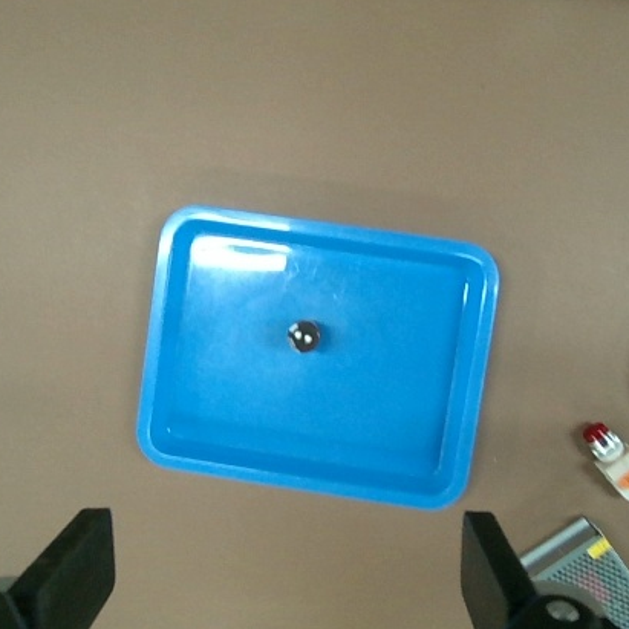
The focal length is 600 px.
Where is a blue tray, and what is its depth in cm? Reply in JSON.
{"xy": [175, 435], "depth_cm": 62.2}
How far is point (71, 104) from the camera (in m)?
0.614
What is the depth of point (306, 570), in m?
0.627
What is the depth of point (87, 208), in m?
0.618
